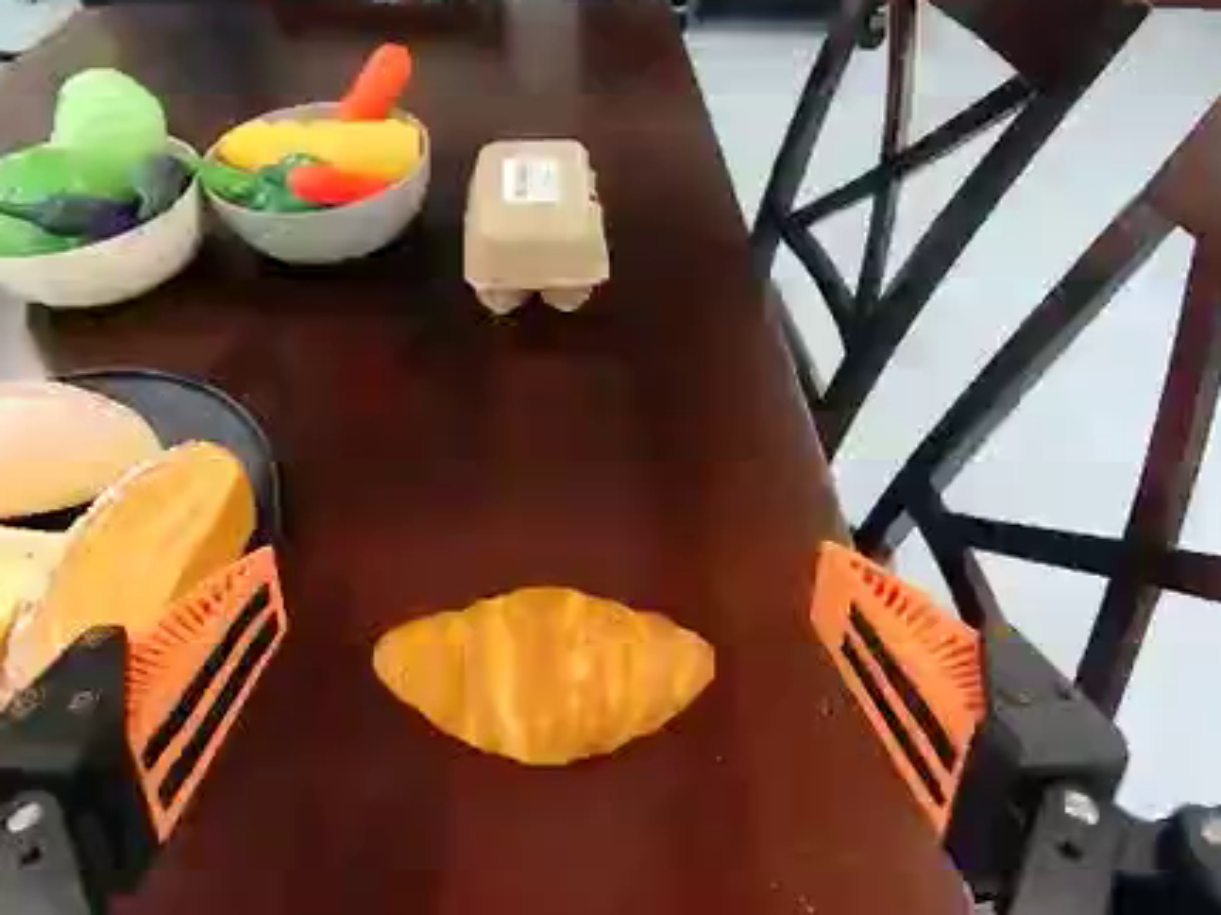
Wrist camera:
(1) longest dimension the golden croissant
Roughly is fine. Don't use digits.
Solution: Six inches.
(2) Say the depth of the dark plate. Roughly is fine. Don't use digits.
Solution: Sixteen inches.
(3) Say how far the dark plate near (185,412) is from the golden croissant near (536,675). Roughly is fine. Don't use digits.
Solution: Eleven inches.
